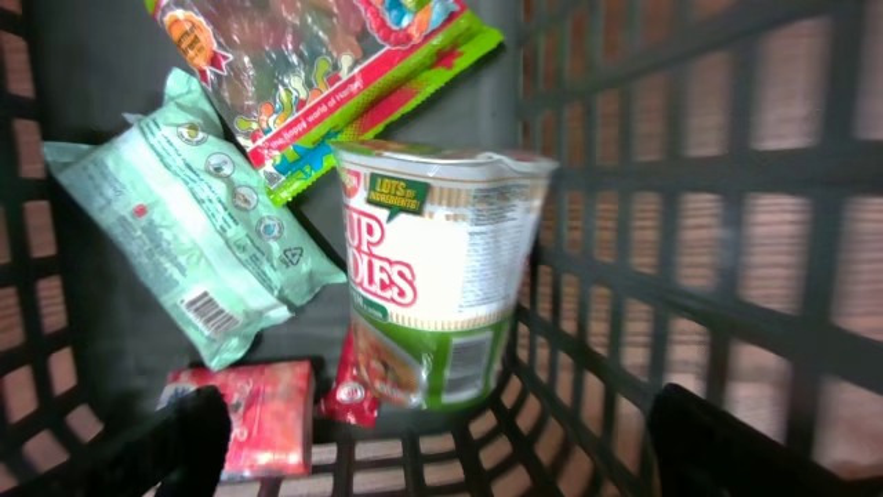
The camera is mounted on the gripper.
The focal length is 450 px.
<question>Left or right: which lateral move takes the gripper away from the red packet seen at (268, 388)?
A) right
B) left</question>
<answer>A</answer>
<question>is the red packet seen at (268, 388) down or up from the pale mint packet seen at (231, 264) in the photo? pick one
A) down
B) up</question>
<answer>A</answer>
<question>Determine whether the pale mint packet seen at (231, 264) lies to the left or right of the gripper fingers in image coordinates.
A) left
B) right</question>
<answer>A</answer>
